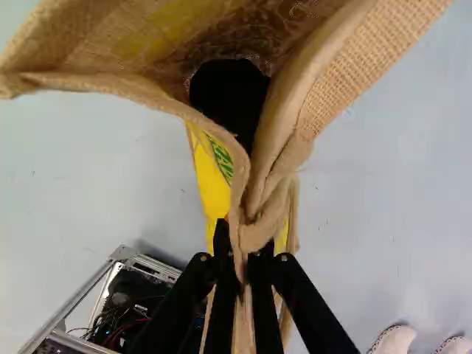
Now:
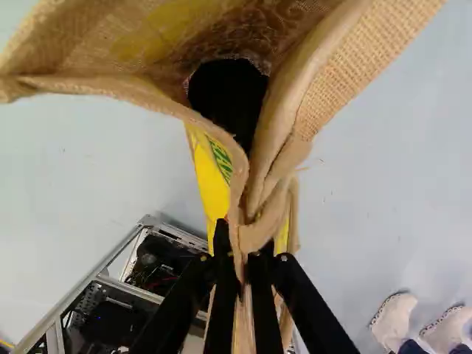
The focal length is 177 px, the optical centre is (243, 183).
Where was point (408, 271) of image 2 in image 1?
[408, 303]
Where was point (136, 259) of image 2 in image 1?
[107, 297]
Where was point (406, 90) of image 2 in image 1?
[406, 115]
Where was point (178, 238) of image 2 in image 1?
[156, 272]
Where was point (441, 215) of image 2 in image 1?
[442, 245]
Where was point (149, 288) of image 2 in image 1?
[120, 332]
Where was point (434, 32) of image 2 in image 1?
[436, 54]
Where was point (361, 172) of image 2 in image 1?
[357, 201]
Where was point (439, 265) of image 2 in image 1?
[439, 296]
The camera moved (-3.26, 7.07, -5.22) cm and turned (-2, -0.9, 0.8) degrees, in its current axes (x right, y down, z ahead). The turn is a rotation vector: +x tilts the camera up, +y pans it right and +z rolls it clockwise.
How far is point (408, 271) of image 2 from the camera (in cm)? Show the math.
In image 1: (408, 303)
Lens distortion: too large to triangulate
Depth ≈ 77.8 cm
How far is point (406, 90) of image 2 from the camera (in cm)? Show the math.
In image 1: (406, 115)
Lens distortion: too large to triangulate
Depth ≈ 54.8 cm
